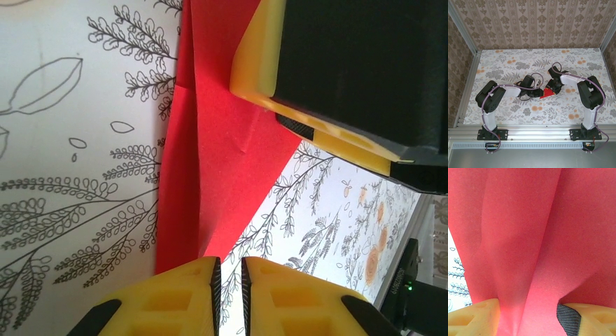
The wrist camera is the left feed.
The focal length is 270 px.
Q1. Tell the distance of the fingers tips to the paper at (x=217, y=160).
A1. 3.9cm

